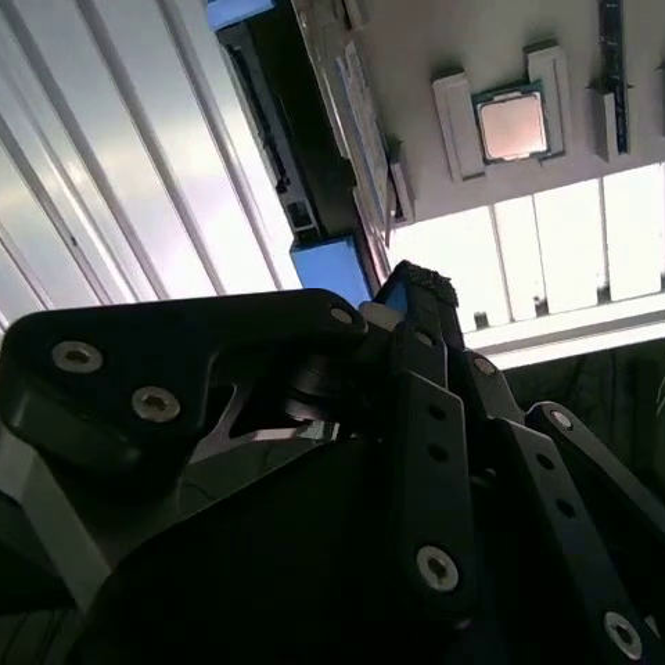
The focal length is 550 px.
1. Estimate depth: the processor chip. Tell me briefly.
That's 28.1 centimetres.
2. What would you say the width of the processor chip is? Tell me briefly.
3.2 centimetres wide.
